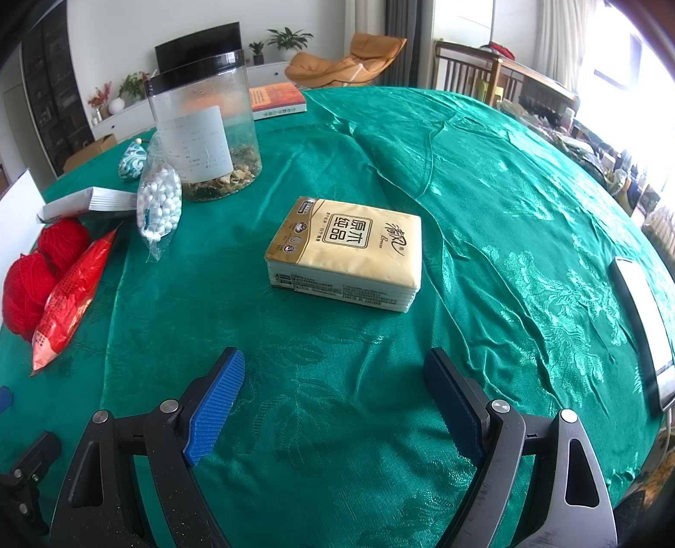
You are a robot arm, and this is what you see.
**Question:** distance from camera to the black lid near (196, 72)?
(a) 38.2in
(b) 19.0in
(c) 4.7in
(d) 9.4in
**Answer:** c

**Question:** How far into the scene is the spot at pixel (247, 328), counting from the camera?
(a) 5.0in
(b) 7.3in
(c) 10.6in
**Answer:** a

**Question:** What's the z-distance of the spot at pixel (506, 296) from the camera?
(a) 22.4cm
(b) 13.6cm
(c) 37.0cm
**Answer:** b

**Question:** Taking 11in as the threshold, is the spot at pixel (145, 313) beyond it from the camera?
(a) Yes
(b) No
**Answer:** b

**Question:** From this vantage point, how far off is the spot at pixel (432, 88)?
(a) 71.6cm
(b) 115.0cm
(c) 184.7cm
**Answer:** c

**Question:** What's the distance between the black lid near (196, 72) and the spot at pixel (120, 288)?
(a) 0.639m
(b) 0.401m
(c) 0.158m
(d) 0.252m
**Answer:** c

